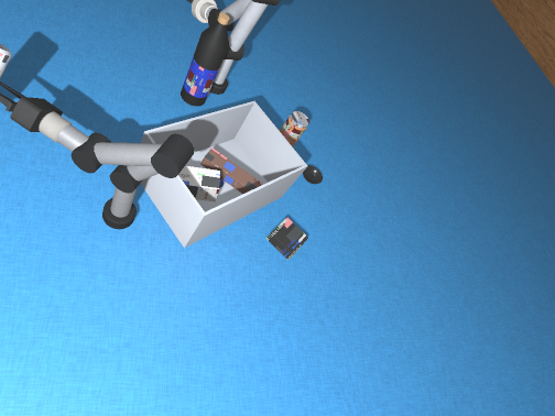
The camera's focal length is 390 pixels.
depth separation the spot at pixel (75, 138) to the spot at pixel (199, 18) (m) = 0.586
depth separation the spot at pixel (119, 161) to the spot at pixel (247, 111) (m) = 0.424
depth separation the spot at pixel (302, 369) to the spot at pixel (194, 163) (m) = 0.175
